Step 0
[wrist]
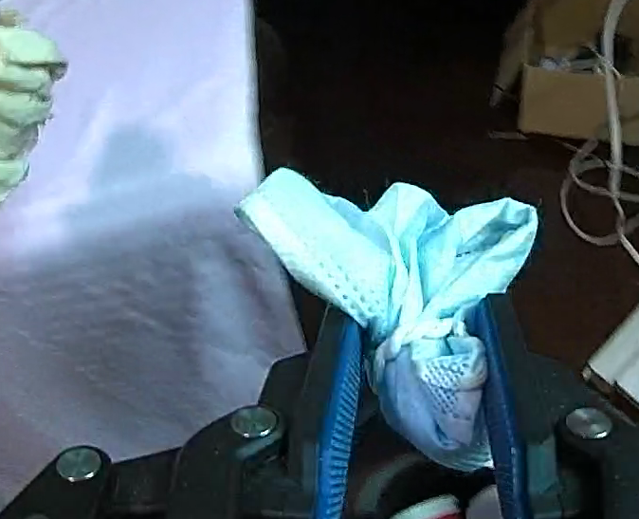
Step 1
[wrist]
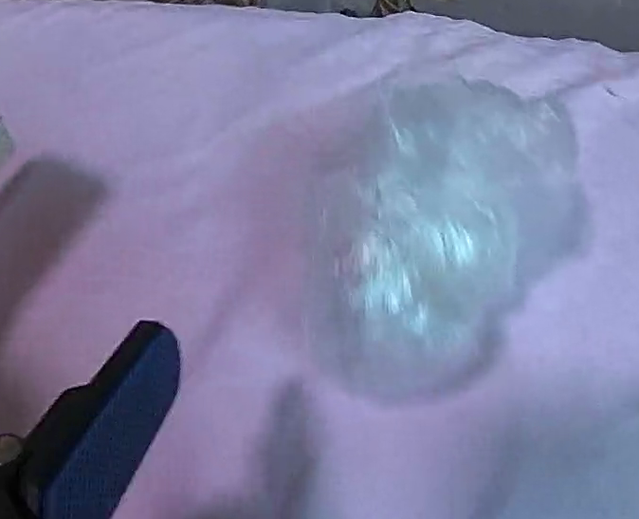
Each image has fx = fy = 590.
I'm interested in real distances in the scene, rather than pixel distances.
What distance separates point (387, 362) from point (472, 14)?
approximately 21.9 cm

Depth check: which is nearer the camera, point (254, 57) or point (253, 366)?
point (253, 366)

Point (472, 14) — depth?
approximately 29.4 cm

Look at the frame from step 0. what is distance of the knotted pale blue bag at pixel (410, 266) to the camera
approximately 11.8 cm

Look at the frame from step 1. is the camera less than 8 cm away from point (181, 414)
no

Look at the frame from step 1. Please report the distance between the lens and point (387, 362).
approximately 16.4 cm

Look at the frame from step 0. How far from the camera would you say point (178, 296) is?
approximately 27.8 cm

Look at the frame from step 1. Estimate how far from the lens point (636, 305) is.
approximately 15.8 cm

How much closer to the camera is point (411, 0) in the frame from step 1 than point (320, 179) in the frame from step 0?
55.0 cm

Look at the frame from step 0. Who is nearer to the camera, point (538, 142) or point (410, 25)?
point (538, 142)

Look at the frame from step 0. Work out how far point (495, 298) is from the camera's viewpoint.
approximately 11.2 cm

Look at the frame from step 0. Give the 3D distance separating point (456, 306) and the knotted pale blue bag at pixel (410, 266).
approximately 1.3 cm

